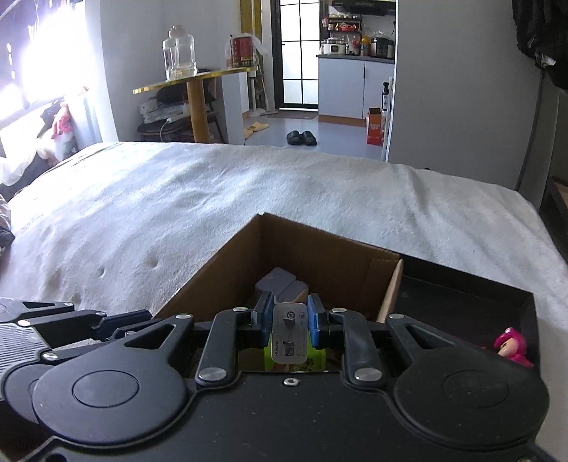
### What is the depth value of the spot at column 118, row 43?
102.5 centimeters.

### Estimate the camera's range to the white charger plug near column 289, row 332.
11.7 centimeters.

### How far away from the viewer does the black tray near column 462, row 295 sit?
28.3 centimeters.

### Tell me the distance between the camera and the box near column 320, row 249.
25.3 centimeters.

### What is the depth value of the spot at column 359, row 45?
216.7 centimeters.

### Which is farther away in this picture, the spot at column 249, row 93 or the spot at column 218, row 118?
The spot at column 249, row 93.

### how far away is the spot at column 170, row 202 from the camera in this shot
50.4 centimeters.

